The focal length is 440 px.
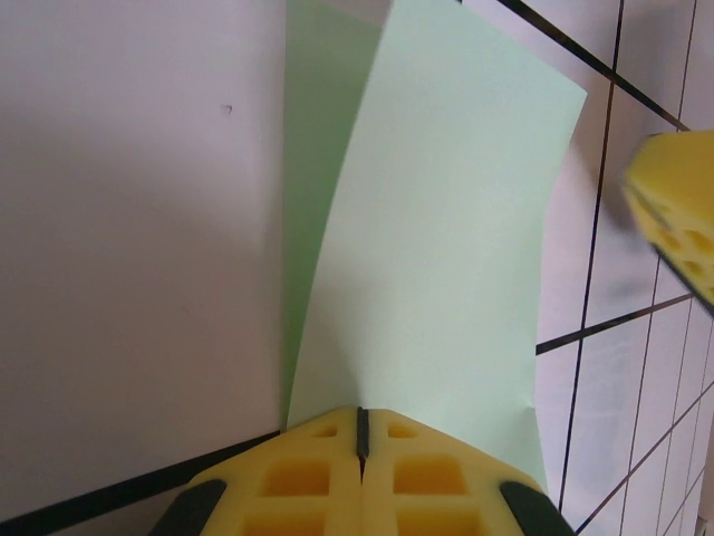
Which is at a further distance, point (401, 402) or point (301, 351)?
point (401, 402)

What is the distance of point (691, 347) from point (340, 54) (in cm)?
33.5

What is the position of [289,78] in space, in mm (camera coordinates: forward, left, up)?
(68, 10, 30)

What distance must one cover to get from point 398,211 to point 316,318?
2.7 cm

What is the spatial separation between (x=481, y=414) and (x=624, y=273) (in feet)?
0.353

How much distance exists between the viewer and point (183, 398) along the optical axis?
0.209 feet

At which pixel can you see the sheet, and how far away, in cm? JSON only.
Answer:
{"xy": [446, 225], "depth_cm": 9.9}

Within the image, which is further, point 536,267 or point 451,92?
point 536,267

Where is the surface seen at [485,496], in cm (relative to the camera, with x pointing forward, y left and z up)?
(6.0, -1.8, -3.1)

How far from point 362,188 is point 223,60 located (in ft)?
0.103

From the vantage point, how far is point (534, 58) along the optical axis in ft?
0.372

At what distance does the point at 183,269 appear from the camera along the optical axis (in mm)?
61

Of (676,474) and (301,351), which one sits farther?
(676,474)

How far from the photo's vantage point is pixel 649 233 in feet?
0.518

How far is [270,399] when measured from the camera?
0.074 meters

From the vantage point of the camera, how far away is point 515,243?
120 millimetres

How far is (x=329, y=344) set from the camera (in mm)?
81

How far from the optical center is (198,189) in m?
0.061
